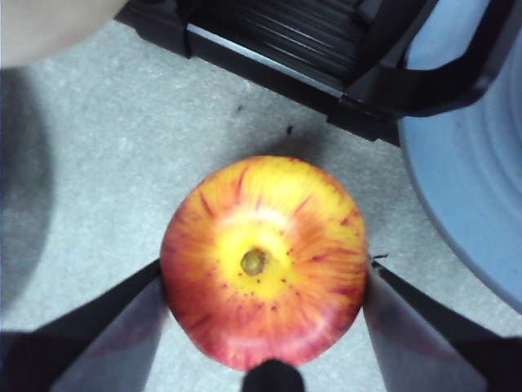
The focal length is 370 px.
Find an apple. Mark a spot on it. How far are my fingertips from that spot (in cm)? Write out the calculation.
Where the fingertips would meet: at (267, 265), depth ≈ 13.4 cm
Apple: at (263, 257), depth ≈ 11.0 cm
Forward = object depth - fingertip depth = 11.0 - 13.4 = -2.4 cm
Right of the fingertips ≈ -0.1 cm
Down from the fingertips ≈ -0.7 cm
Total distance = sqrt(forward^2 + right^2 + down^2) = sqrt((-2.4)^2 + (-0.1)^2 + (-0.7)^2) = 2.5 cm
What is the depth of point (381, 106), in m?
0.139
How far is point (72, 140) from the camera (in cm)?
17.0
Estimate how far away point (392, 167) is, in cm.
17.0
